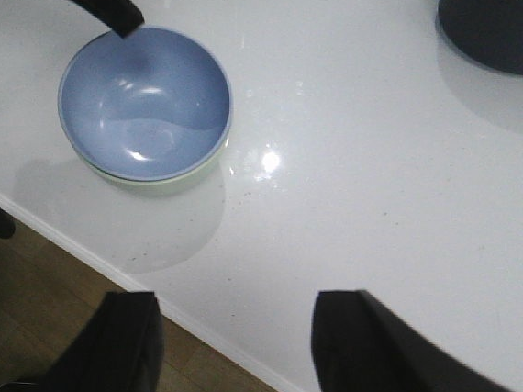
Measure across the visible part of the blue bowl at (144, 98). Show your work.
Physical span ≈ 13.5 cm
Edges: (59, 104), (230, 104)
Apparent span = 230 − 59 = 171 px
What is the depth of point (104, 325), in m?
0.093
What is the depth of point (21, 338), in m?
1.070
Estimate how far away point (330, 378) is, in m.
0.095
